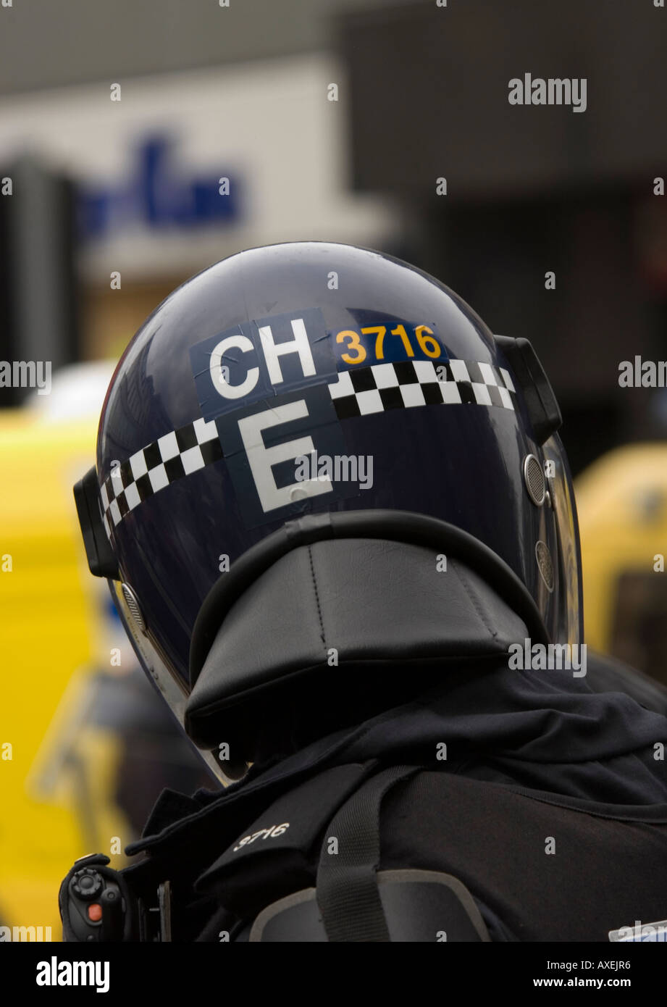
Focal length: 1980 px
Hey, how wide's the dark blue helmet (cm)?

26.4 cm

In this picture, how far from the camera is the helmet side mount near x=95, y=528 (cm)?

123.8 cm

